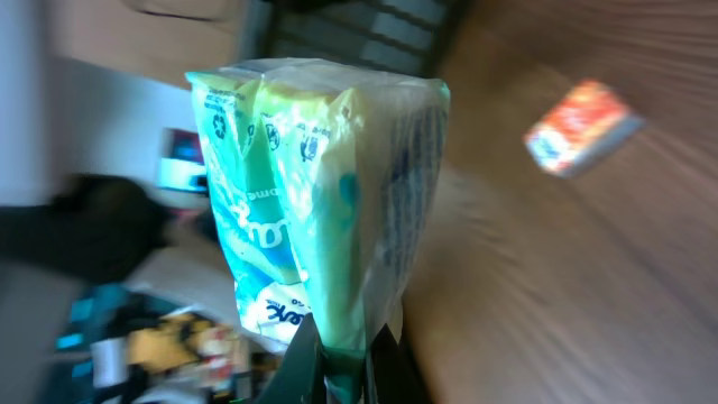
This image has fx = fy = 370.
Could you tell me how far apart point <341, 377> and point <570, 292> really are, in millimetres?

303 millimetres

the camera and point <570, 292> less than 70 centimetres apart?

yes

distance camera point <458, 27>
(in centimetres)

52.4 centimetres

